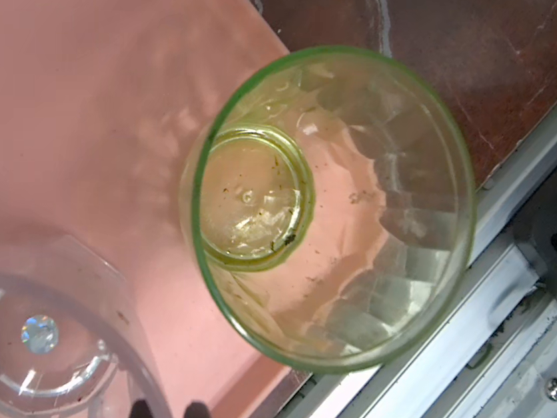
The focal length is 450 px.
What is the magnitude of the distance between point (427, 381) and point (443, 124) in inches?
5.45

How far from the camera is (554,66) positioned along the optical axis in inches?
9.62

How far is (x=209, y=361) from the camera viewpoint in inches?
7.26

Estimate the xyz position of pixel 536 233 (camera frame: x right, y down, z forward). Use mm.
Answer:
(109, 8, 229)

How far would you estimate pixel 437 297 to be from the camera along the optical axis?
126mm

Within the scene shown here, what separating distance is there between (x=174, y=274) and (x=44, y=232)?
2.09 inches

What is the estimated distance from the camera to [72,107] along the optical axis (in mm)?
158

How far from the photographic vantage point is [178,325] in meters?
0.179

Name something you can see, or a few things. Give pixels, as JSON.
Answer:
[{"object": "yellow-green glass", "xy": [326, 205]}]

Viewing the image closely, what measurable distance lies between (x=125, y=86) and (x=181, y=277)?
74mm

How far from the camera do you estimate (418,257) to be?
0.136 meters

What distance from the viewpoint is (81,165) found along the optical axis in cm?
16.1

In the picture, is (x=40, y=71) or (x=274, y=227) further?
(x=274, y=227)

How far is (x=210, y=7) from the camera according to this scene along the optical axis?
17.6cm

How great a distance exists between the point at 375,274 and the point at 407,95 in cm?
5.1

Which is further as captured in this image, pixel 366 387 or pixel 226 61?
pixel 366 387

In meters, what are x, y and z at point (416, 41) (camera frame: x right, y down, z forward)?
(0.059, -0.071, 0.216)

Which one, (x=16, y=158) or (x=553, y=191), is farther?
(x=553, y=191)
